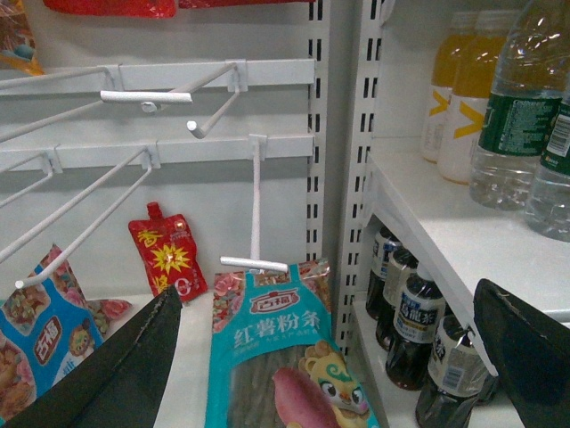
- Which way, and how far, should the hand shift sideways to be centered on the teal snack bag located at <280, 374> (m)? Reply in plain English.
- Compared with the fingertips, the teal snack bag located at <280, 374> sits off to the side by 0.024 meters left.
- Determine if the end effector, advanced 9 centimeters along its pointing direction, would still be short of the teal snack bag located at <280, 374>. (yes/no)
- yes
